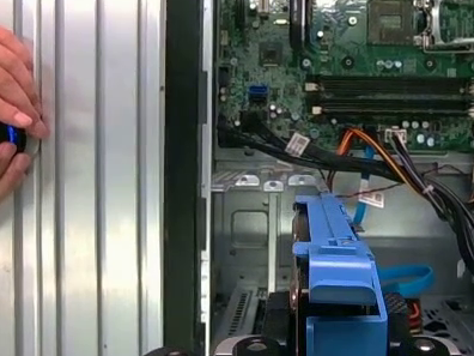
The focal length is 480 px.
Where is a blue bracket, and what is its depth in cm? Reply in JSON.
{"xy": [347, 342], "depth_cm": 12.5}
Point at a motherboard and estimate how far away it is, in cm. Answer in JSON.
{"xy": [358, 18], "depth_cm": 43.8}
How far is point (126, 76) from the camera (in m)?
0.456
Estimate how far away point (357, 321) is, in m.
0.125
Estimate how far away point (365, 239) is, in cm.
45.7
